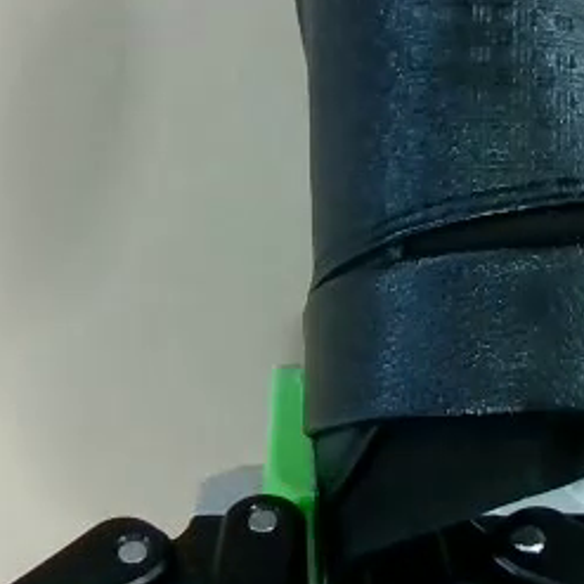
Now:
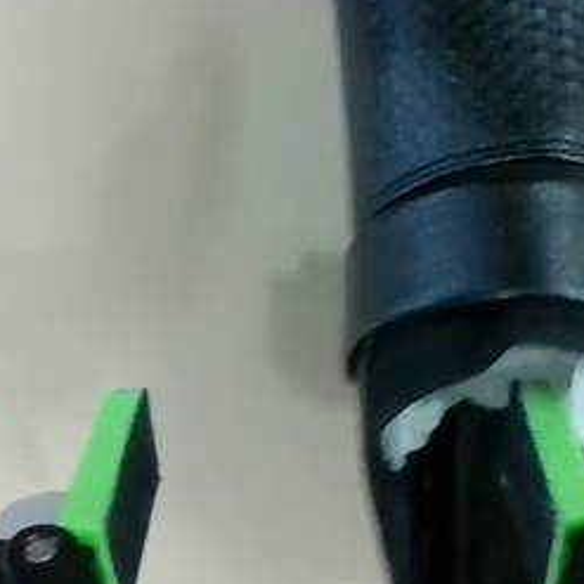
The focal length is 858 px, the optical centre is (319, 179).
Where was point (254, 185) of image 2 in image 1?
[165, 172]
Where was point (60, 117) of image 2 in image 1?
out of view
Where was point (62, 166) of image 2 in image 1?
out of view
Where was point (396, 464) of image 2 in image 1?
moved
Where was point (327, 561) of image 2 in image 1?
hidden
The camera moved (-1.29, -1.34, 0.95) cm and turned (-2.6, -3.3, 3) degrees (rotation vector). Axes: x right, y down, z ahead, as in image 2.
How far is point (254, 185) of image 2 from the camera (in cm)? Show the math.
In image 1: (165, 172)
Lens distortion: small
Corrected for the turn = (165, 172) rotated by (2.6, 3.3, -3) degrees = (214, 140)
Disparity in y = 140 - 185 = -45 px
Pixels from centre = 140 - 179 = -39 px
Depth = (focal length * move down - pixels from centre * move ahead) / disparity = (858 * (-1.34) - (-39) * 0.95) / (-45) = (-1149.72 - (-37.05)) / (-45) = -1112.67 / (-45) = 24.7 cm
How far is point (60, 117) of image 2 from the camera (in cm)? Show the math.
In image 1: out of view, so can't triangulate
Estimated depth: about 25.8 cm
